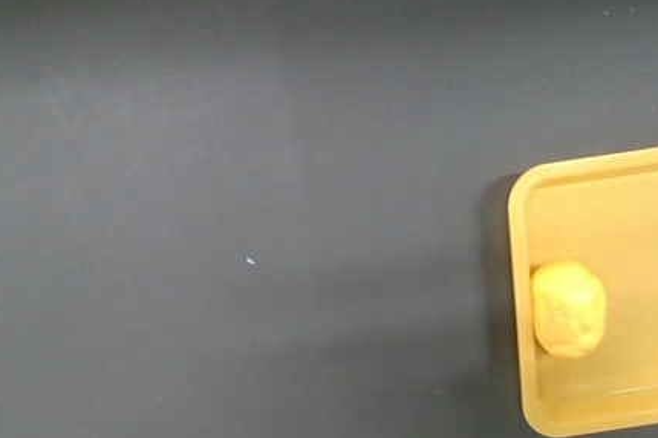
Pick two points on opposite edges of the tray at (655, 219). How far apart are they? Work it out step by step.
True size ≈ 25.7 cm
Opposite edges: (627, 152), (645, 422)
Size in pixels = √((645 - 627)² + (422 - 152)²) = 271 px
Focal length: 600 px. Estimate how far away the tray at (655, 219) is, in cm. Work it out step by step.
Depth = focal length · true size / size in pixels = 600 · 25.7 / 271 = 56.9 cm
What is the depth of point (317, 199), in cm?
55.6
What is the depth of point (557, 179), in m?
0.538
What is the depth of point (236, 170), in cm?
55.0
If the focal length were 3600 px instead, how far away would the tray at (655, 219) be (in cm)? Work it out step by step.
Depth = focal length · true size / size in pixels = 3600 · 25.7 / 271 = 341.4 cm
